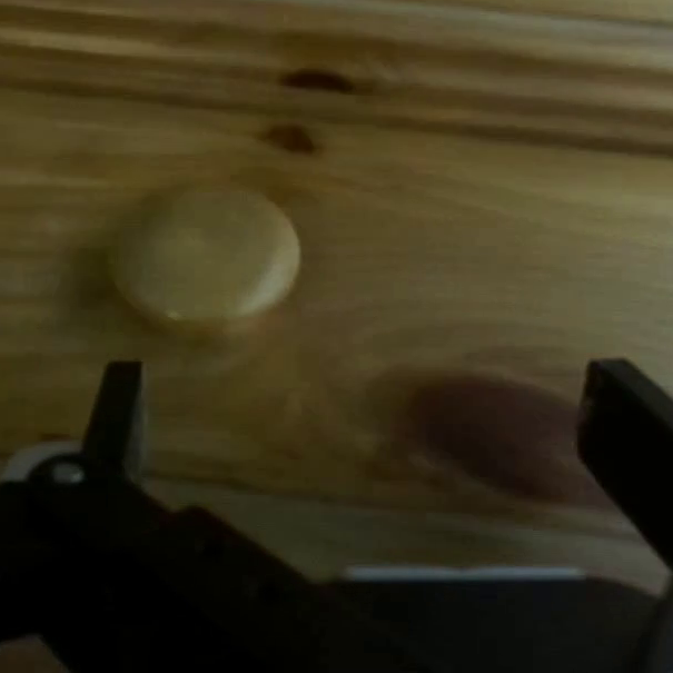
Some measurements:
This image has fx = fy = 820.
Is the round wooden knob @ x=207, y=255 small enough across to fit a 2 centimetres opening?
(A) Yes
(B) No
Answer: (B) No
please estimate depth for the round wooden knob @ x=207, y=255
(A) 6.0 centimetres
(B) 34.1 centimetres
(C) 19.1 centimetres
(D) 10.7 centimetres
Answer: (C) 19.1 centimetres
